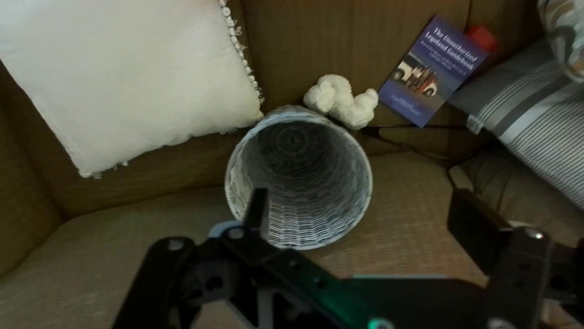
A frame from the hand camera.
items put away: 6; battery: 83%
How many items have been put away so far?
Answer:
6 items
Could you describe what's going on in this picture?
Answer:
A brown couch is seen from above, with a pale woven basket lying near the middle and a white fluffy object beside it. A white pillow with a trimmed edge sits on the left, while a purple guidebook and a striped grey cushion are on the right. Dark gripper parts reach in from the bottom of the view.
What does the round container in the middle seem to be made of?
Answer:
It seems to be made of woven wicker or a similar material.
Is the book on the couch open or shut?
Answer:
Shut
quick check: the spot at pixel (0, 14) or the basket at (315, 201) closer to cam?
Answer:
Should be the spot at pixel (0, 14).
